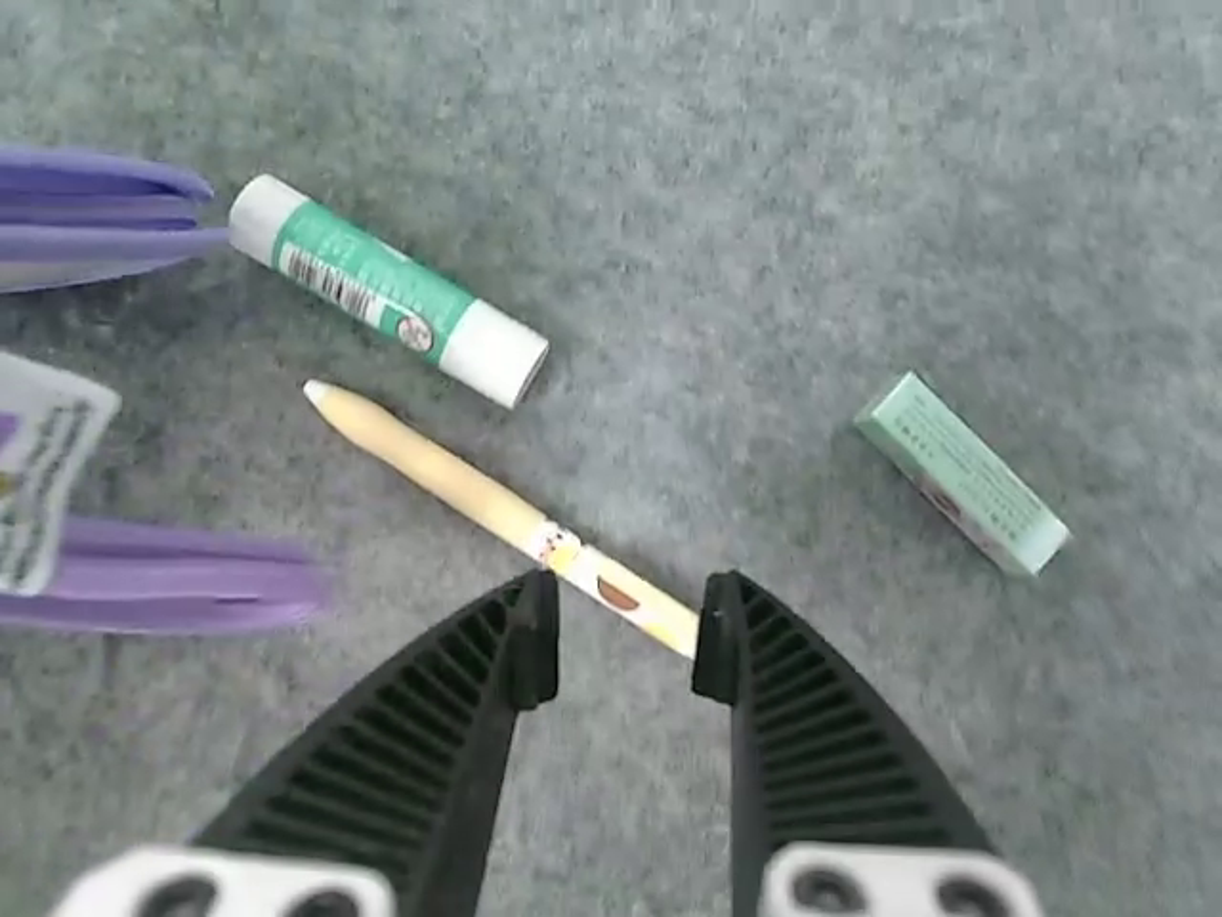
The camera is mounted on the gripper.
Please estimate the real-world length of the glue stick, taking its longest visible dimension. Use a full sentence.
Answer:
Based on the photo, the length of the glue stick is estimated at 87 mm.
How wide is the eraser where the fingers would close on it? Use a full sentence.
Answer:
A gripper closing on the eraser needs an opening of about 22 mm.
In this image, is the glue stick narrower than 10 mm? Yes or no?
Answer:
No.
